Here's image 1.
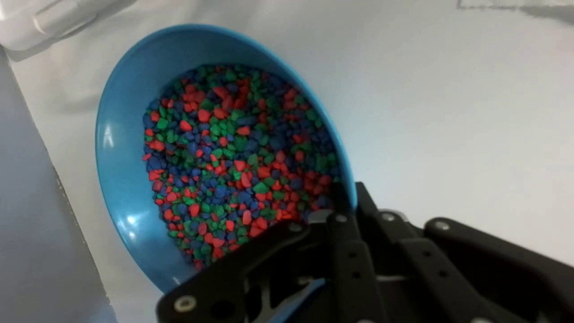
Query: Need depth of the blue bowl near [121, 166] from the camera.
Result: Approximately 23cm.
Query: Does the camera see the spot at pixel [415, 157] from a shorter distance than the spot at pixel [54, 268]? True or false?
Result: True.
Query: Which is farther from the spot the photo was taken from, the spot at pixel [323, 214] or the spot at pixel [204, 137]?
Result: The spot at pixel [204, 137].
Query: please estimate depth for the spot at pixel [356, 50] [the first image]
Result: Approximately 20cm.
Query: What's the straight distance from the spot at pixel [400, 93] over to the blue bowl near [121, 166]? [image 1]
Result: Approximately 19cm.
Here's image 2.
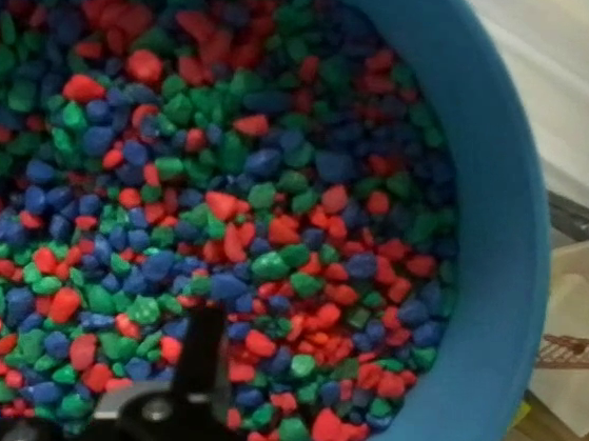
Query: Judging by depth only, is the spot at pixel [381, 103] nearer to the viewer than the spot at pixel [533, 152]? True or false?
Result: False.
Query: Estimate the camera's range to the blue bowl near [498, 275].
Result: Approximately 17cm.
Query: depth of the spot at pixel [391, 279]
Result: Approximately 19cm.
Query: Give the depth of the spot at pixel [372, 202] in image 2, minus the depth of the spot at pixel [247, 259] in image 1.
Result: 8cm.
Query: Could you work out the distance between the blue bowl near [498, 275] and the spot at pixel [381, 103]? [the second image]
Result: Approximately 5cm.
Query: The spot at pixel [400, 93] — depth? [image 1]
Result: Approximately 20cm.
